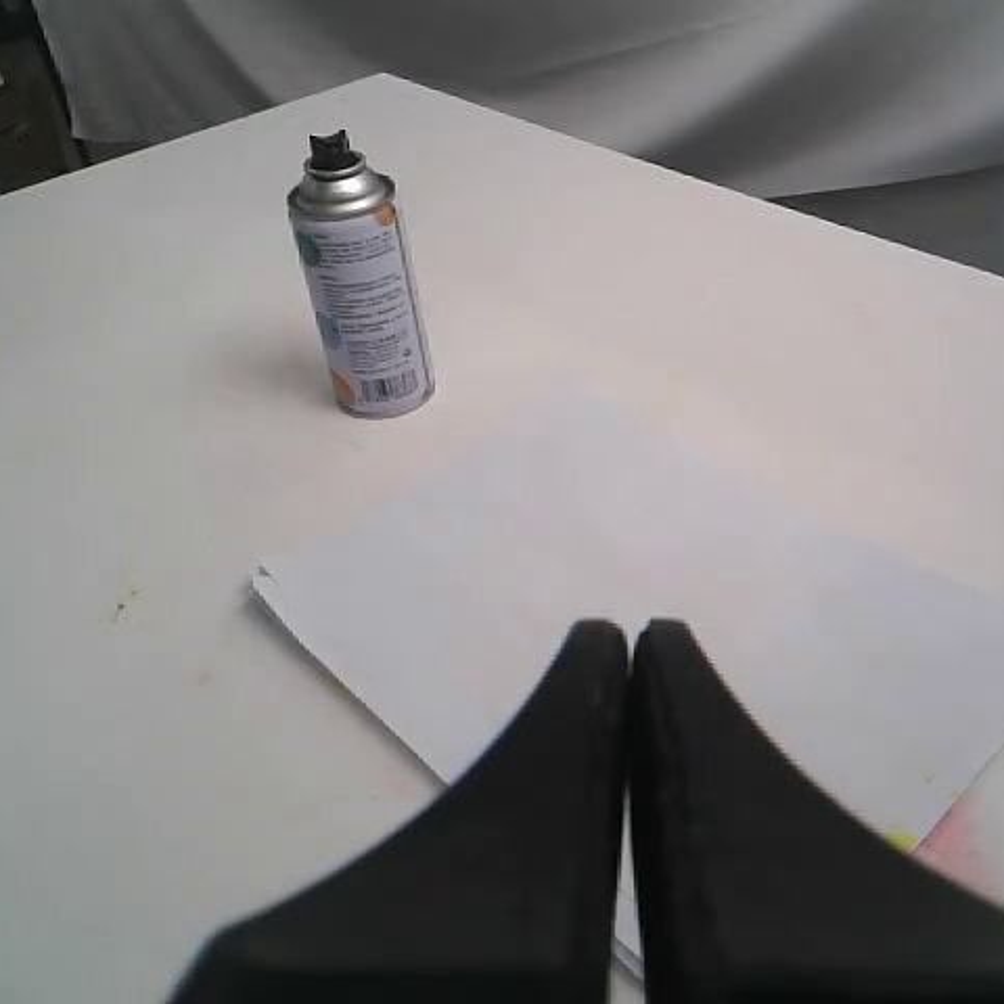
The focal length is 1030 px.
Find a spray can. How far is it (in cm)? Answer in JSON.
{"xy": [339, 208], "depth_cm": 53.2}
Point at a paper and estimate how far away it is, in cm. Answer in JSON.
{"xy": [890, 674], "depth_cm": 44.2}
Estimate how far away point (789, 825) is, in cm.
7.3
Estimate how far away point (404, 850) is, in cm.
6.9
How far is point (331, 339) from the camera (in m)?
0.580
